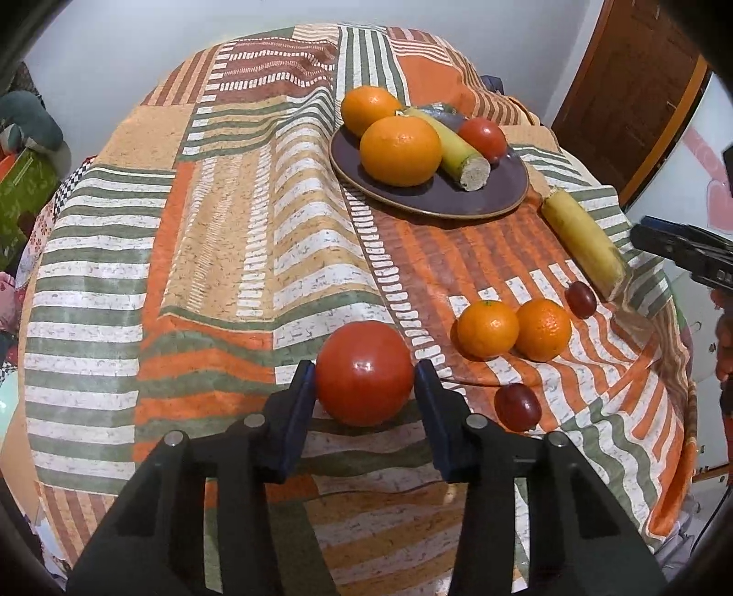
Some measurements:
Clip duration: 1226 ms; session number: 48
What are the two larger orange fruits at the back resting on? On the dark plate
How much distance separates the camera from the striped cloth at (229, 257), in centimeters? ~18.3 centimetres
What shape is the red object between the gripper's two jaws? It is round, like a ball.
Work out how far pixel (418, 139) is from the camera's viewpoint. Report lengths in centimeters. ~18.8 centimetres
Checking: how far is the striped cloth at (229, 257) from pixel (145, 266), in centimeters? ~7.4 centimetres
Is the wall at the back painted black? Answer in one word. No
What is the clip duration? 1226 ms
What's the 3D distance the dark plate at (486, 195) to pixel (429, 366), in centimeters? ~18.3 centimetres
